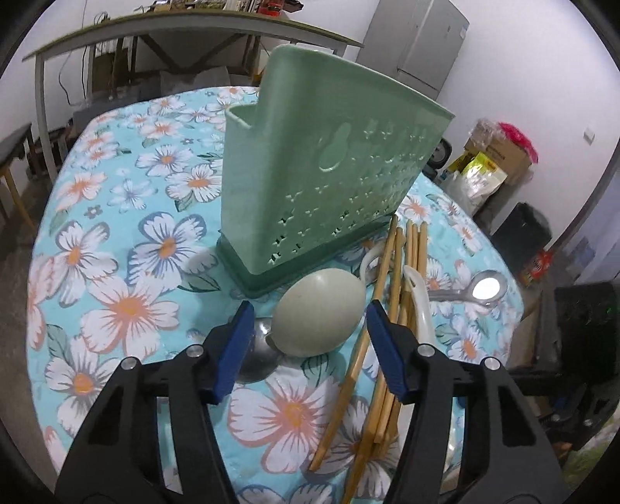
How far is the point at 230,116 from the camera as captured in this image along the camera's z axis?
0.096 meters

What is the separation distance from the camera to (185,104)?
1.054ft

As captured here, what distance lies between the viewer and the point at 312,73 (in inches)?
2.45

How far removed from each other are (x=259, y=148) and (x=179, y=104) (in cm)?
37.7

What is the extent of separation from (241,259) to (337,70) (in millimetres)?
116

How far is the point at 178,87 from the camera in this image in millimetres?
771

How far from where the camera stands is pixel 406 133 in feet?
0.430

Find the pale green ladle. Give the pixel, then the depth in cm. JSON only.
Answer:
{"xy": [319, 313], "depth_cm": 11.6}

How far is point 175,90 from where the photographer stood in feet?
2.490

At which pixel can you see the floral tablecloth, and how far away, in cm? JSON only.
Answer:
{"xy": [128, 247], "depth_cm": 13.8}

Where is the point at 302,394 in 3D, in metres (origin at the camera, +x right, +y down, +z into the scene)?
(-0.005, 0.084, 0.118)

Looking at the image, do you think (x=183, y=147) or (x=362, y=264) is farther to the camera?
(x=183, y=147)

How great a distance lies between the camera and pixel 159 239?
0.154 m

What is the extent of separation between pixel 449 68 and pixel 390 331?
2.485 metres

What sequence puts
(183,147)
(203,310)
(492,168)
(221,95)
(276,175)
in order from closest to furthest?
(276,175)
(203,310)
(183,147)
(221,95)
(492,168)

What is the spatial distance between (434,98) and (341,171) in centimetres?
237.6

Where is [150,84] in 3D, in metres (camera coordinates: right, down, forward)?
(-0.999, -1.009, 0.957)

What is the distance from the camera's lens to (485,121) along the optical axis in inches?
48.29

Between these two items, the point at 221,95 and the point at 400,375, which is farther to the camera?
the point at 221,95
